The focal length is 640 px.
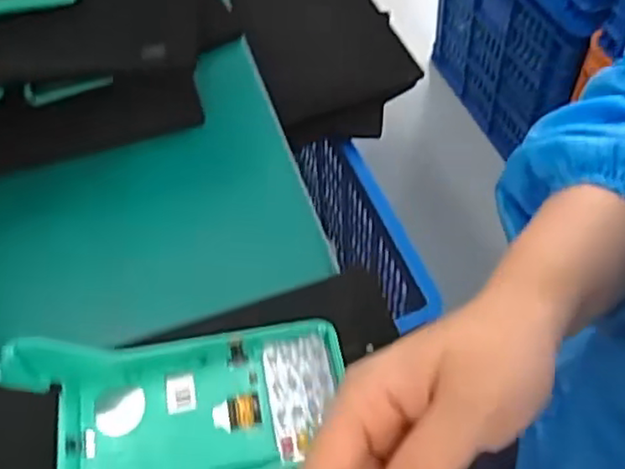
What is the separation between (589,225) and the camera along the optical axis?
307mm

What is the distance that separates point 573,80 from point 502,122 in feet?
0.907

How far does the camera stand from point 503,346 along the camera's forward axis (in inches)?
9.55

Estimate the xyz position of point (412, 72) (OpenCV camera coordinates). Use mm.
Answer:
(140, -228, 907)

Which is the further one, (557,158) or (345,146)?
(345,146)

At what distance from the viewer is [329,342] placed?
34.4 centimetres

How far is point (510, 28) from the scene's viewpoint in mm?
1185

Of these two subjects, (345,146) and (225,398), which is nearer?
(225,398)

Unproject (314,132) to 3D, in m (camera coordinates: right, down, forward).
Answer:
(0.002, -0.140, 0.877)

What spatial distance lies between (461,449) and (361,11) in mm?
890

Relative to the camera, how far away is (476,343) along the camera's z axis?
0.805 feet

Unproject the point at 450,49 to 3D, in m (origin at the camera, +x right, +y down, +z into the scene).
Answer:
(0.309, -0.412, 1.441)

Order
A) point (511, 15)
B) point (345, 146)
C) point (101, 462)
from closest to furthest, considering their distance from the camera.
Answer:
1. point (101, 462)
2. point (345, 146)
3. point (511, 15)

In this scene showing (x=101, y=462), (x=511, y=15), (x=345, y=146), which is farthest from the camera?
(x=511, y=15)

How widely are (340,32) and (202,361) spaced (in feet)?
2.522

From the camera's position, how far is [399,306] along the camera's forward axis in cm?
88.5

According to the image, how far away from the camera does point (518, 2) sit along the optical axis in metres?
1.128

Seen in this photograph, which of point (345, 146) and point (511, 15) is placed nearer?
point (345, 146)

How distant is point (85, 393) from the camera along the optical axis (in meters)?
0.348

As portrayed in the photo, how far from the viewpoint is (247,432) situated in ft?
1.094

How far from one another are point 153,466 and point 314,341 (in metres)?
0.106

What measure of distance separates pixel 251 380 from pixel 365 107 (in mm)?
615

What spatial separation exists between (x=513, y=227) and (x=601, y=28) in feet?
2.389
